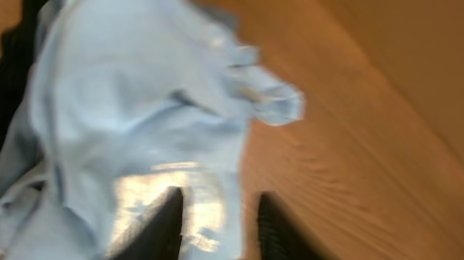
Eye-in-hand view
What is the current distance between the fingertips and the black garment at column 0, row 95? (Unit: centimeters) Around 33.3 cm to the black garment at column 0, row 95.
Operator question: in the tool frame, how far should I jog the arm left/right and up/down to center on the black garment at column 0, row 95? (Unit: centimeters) You'd move 24.3 cm left and 6.7 cm down.
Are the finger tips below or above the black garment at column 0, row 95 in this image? In the image, the finger tips are below the black garment at column 0, row 95.
